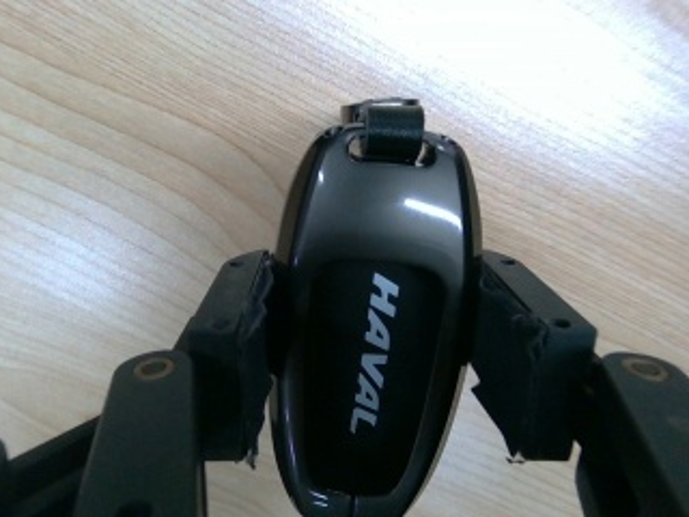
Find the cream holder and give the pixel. No cream holder visible.
Camera-wise, the key fob at (x=377, y=324) or the surface at (x=259, y=229), which is closer? The key fob at (x=377, y=324).
